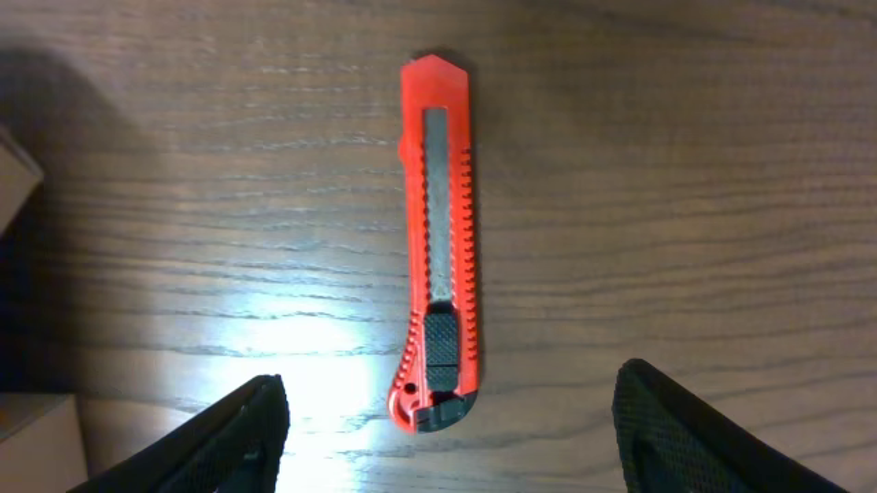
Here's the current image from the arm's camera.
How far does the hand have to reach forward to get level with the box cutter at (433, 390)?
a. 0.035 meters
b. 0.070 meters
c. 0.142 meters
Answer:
b. 0.070 meters
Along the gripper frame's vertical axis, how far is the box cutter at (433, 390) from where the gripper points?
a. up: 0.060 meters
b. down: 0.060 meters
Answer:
b. down: 0.060 meters
